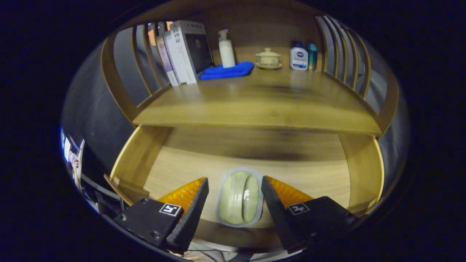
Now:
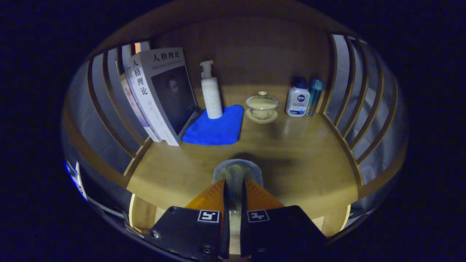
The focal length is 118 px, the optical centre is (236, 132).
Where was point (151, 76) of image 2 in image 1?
[185, 33]
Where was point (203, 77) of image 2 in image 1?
[220, 40]
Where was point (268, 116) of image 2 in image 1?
[274, 63]
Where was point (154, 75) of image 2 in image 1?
[186, 33]
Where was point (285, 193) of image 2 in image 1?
[294, 99]
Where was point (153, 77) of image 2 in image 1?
[186, 34]
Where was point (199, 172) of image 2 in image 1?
[212, 90]
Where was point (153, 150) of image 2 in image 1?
[170, 91]
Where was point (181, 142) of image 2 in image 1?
[198, 79]
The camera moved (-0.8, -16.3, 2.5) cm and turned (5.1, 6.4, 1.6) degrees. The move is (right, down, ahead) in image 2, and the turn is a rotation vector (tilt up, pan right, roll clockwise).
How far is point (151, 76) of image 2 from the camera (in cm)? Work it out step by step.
Same point in image 1: (185, 33)
Lens distortion: too large to triangulate
Estimated depth: about 14.1 cm
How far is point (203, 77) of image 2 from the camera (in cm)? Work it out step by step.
Same point in image 1: (220, 40)
Lens distortion: too large to triangulate
Estimated depth: about 25.0 cm
